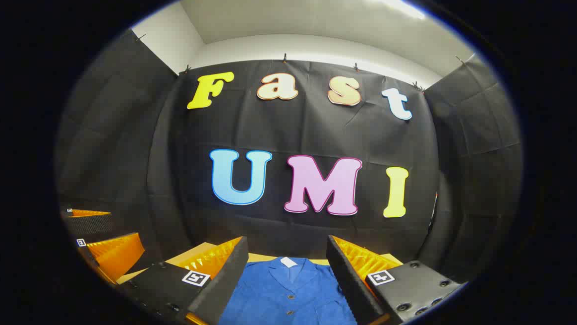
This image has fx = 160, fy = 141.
Operator: What's nearer the camera in this picture, the surface at 332,151 or the surface at 318,284? Answer in a sentence.
Robot: Measured from the camera, the closer of the surface at 332,151 and the surface at 318,284 is the surface at 318,284.
Operator: Give me the range from the camera to the surface at 221,127. Answer in a sentence.
Robot: The depth at the surface at 221,127 is 840 millimetres.
Operator: Which sits in front relative to the camera, the surface at 361,86 or the surface at 228,192? Answer in a sentence.
Robot: The nearer to the camera, of the surface at 361,86 and the surface at 228,192, is the surface at 228,192.
Operator: camera to the surface at 172,166 distance pls
Answer in a sentence.
Robot: The estimated depth of the surface at 172,166 from the camera is 789 millimetres.
Operator: What's the distance from my viewpoint to the surface at 271,224? Answer in a sentence.
Robot: In this image, the depth of the surface at 271,224 is roughly 753 millimetres.
